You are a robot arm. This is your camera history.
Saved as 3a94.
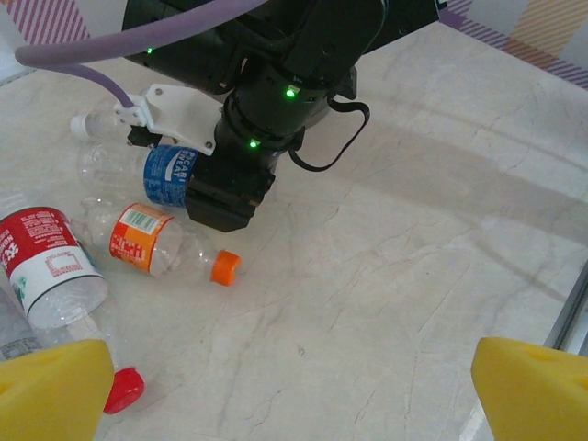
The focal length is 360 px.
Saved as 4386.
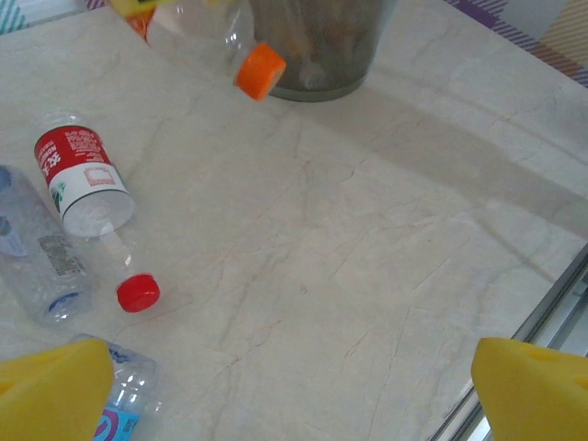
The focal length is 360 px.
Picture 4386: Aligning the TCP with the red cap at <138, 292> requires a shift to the left.
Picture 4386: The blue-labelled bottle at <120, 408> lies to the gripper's left.
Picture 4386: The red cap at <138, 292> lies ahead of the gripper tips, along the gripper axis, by 166 mm.
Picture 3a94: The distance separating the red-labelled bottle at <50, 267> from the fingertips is 276 mm.
